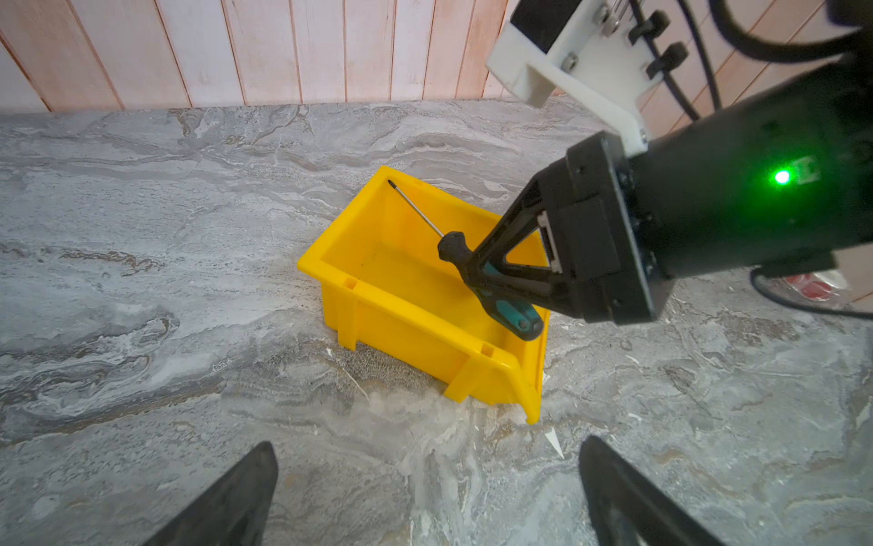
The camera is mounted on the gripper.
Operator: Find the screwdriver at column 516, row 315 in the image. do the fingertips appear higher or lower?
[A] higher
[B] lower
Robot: B
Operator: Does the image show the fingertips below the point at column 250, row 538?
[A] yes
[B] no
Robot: B
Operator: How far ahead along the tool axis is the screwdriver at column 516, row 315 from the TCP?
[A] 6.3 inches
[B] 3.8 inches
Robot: B
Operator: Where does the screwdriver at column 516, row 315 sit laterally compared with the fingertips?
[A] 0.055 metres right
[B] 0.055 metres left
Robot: A
